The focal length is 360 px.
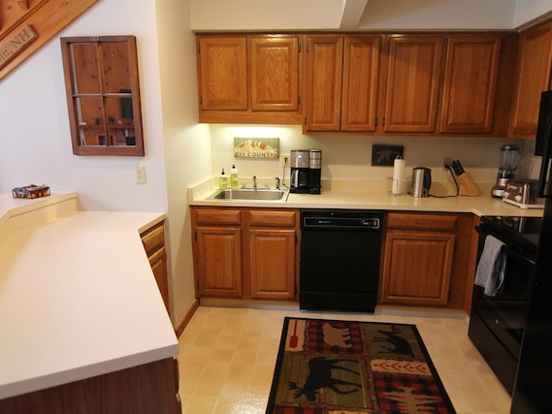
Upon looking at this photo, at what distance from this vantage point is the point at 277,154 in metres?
3.29

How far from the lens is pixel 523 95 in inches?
103

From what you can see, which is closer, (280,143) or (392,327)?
(392,327)

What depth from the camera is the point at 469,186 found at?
120 inches

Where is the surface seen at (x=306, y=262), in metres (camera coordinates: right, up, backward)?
(0.24, -0.44, -2.83)

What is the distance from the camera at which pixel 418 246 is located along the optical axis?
2.72 metres

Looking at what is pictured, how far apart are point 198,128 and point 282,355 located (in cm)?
191

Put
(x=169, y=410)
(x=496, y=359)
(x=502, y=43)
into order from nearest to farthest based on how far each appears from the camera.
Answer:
1. (x=169, y=410)
2. (x=496, y=359)
3. (x=502, y=43)

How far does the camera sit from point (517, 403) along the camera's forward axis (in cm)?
167

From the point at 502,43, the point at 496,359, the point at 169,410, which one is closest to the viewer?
the point at 169,410

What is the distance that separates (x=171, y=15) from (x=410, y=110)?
1.91 metres

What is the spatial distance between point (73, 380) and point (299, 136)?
2694 millimetres

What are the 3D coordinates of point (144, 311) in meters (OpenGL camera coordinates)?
(-0.42, -0.33, -1.15)

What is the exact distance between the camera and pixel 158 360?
1002 mm

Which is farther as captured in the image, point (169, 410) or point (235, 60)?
point (235, 60)

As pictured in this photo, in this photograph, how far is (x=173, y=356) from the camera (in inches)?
39.8

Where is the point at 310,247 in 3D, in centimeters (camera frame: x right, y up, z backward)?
(27, -32, -280)

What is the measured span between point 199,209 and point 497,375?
2.29 meters

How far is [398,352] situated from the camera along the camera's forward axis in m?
2.40

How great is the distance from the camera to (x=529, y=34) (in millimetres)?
2543

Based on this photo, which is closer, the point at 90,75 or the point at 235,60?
the point at 90,75

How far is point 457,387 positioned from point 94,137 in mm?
2752

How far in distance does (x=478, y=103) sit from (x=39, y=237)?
3138 millimetres
